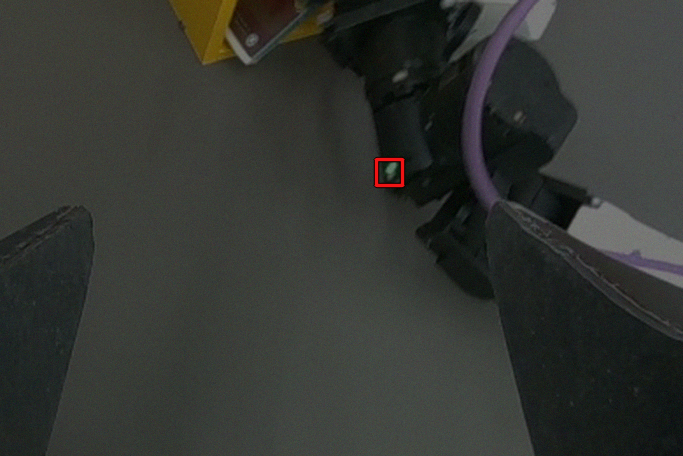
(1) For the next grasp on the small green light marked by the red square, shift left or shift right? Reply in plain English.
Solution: Right, no doubt.
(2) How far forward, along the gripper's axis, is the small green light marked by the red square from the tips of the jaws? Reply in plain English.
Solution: Close to 16.9 cm.
